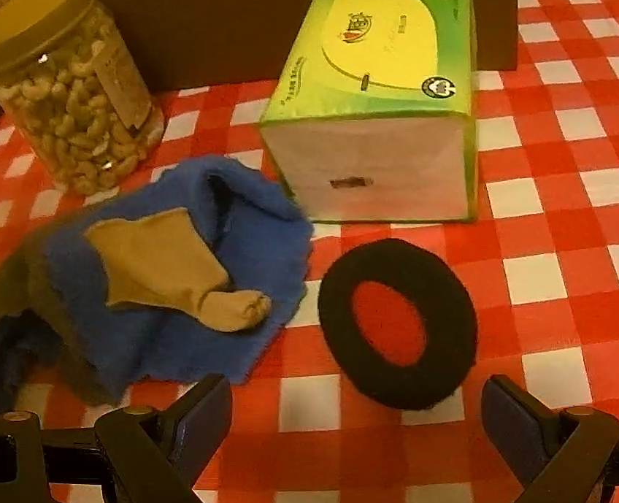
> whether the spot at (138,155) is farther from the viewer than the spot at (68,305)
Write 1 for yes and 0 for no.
1
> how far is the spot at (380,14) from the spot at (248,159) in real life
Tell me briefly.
Approximately 13.1 centimetres.
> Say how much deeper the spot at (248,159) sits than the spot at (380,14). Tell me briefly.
Around 8.4 centimetres, I think.
